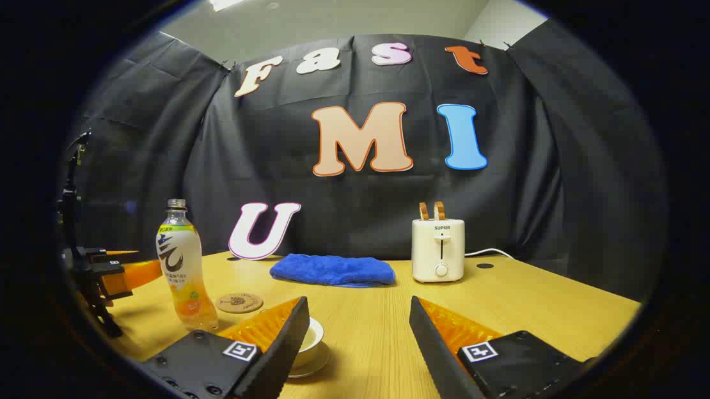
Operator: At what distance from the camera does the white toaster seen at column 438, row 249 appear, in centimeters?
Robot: 42.5 cm
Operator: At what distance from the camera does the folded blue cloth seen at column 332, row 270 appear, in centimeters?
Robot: 50.7 cm
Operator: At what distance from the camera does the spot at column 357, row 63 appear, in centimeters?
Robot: 82.9 cm
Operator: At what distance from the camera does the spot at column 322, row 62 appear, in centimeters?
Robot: 87.5 cm
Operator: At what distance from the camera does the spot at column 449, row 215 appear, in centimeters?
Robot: 66.2 cm
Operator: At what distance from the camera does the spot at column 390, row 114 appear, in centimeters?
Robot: 74.8 cm
